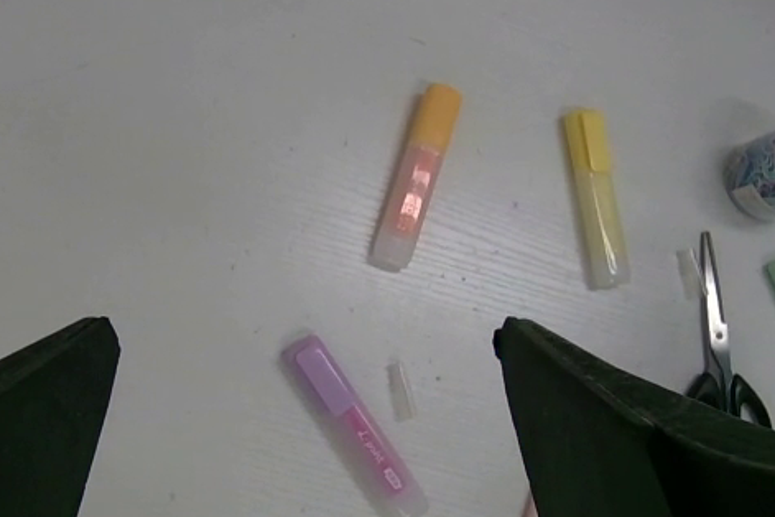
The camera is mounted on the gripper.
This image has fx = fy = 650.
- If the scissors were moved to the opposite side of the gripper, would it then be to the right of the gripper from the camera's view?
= no
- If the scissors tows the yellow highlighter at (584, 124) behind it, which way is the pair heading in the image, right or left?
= right
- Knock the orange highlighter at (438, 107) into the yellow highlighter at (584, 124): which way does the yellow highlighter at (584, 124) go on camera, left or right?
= right
